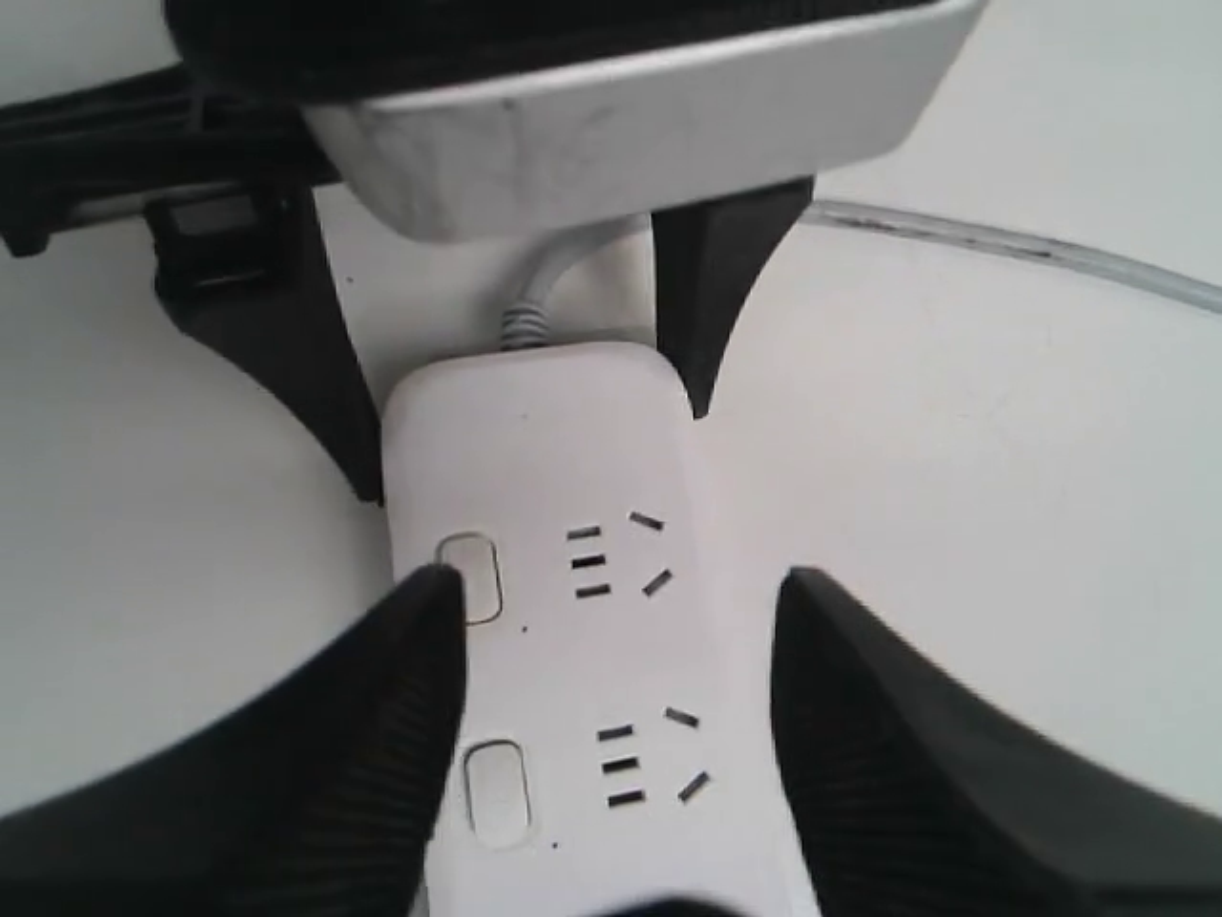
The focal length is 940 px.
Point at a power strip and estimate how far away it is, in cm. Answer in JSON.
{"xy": [613, 784], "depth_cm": 18.7}
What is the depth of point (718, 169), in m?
0.105
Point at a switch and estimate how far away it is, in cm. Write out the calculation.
Location: (468, 553)
Edge pixels: (461, 535), (488, 619)
Size in pixels = √((488 − 461)² + (619 − 535)²) = 88 px
Physical size ≈ 1.8 cm
Distance = focal length × physical size ÷ size in pixels = 940 × 1.8 ÷ 88 = 19.2 cm
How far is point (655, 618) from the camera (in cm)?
19.9
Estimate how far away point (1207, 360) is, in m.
0.272
